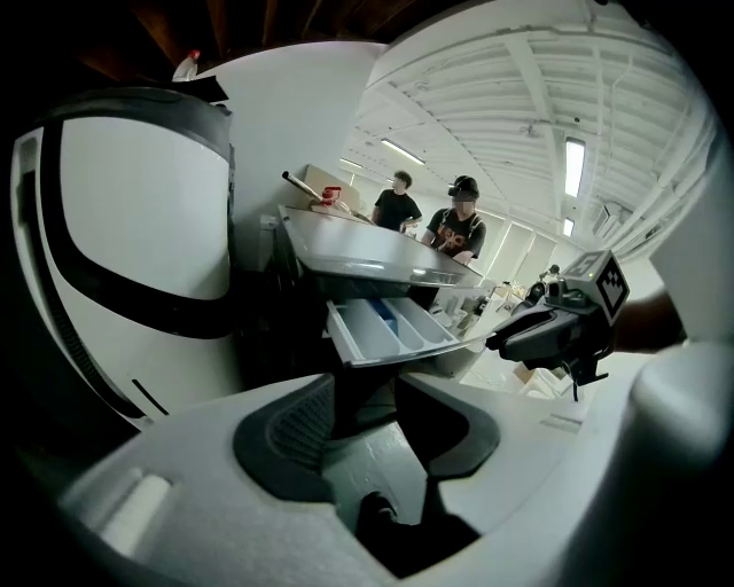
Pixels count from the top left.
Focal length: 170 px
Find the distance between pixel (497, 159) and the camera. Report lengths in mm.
2263 mm.
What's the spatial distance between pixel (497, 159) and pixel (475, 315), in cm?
370.5 cm.
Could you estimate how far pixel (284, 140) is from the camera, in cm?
102.5 cm.
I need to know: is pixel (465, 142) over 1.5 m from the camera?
Yes.
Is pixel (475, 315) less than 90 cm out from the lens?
Yes.
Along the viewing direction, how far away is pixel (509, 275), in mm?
4339 mm.
